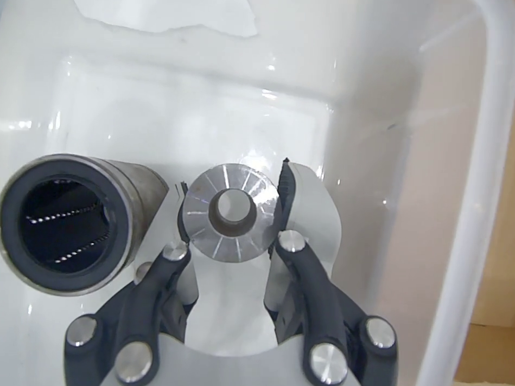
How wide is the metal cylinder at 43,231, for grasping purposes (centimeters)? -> roughly 5.1 centimeters
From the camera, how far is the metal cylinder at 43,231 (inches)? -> roughly 3.8 inches
